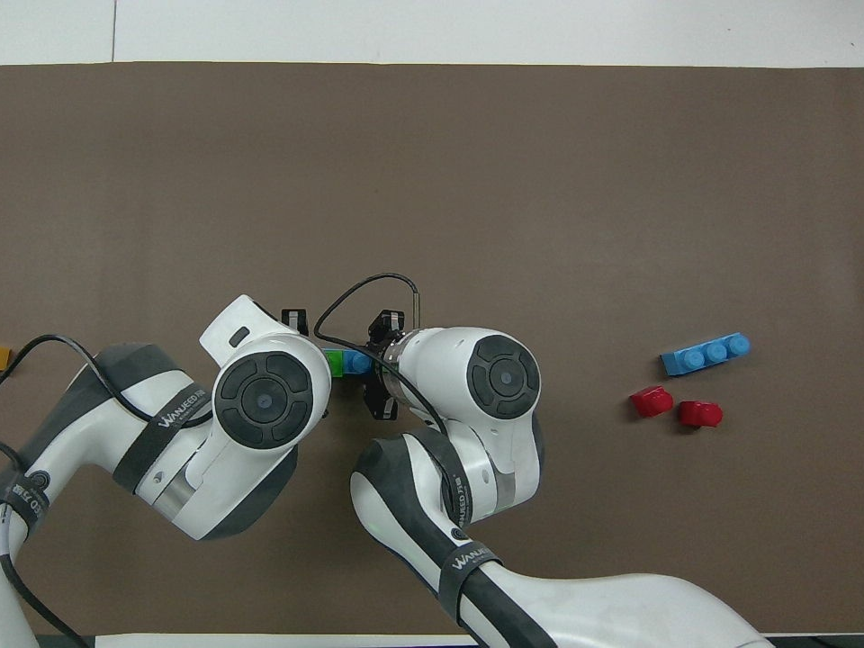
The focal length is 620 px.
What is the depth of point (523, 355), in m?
0.522
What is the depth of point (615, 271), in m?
0.868
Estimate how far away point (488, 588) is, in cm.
43.2
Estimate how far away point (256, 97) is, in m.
0.895
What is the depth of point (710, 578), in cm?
81.7
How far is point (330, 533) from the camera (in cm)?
82.6
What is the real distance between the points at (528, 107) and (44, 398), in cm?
79.1
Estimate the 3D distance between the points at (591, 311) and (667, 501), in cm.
27.6
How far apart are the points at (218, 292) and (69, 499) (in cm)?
33.8
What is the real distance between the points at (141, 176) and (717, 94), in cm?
83.7
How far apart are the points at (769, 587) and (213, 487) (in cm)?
77.3
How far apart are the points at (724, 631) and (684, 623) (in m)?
0.022
